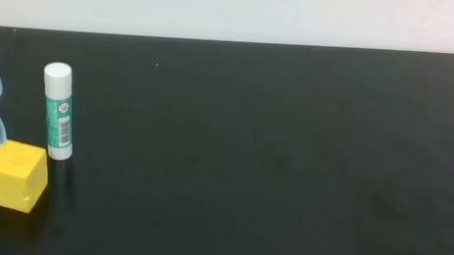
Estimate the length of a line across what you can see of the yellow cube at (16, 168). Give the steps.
Real size ≈ 4.6 cm
Edges: (6, 207), (23, 144)
Size in pixels = √((23 − 6)² + (207 − 144)²) = 65 px
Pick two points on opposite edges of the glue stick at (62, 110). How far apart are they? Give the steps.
Real size ≈ 1.9 cm
Edges: (46, 111), (71, 110)
Size in pixels = √((71 − 46)² + (111 − 110)²) = 25 px
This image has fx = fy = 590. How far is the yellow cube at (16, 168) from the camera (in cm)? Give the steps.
Distance = focal length × real size / size in pixels = 590 × 4.6 / 65 = 41.8 cm
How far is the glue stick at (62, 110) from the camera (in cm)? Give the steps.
Distance = focal length × real size / size in pixels = 590 × 1.9 / 25 = 44.8 cm
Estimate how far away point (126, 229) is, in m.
0.41
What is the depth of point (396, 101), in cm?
55.6
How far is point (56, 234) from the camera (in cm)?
40.1
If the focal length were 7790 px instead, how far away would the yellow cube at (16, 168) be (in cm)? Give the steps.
Distance = focal length × real size / size in pixels = 7790 × 4.6 / 65 = 551.3 cm
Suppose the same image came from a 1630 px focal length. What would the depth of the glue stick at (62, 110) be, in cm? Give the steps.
Distance = focal length × real size / size in pixels = 1630 × 1.9 / 25 = 123.9 cm
